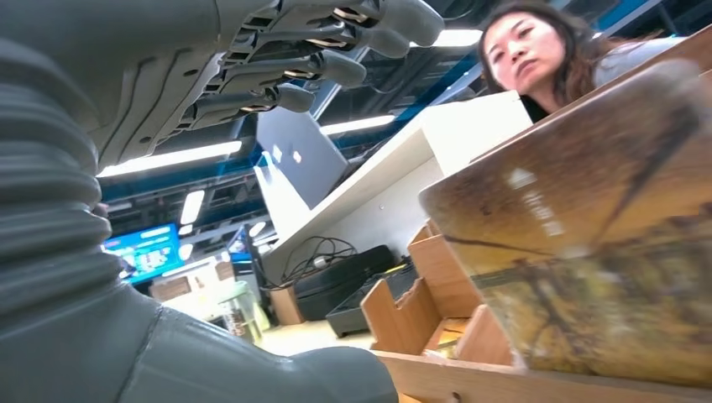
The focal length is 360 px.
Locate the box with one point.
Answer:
[420, 302]

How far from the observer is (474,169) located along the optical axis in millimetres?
72

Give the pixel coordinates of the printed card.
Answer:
(588, 252)
